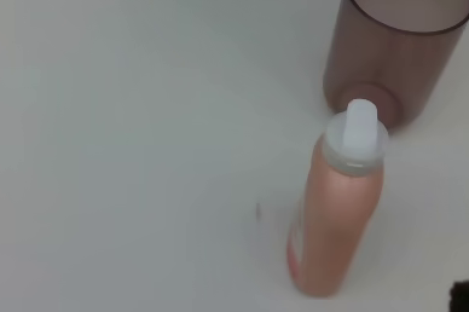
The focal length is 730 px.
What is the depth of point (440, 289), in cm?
40.4
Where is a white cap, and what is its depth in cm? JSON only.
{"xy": [358, 138], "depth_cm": 32.0}
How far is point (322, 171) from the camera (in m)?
0.335
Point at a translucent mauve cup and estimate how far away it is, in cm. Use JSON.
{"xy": [398, 40], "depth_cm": 38.4}
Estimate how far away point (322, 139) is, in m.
0.336
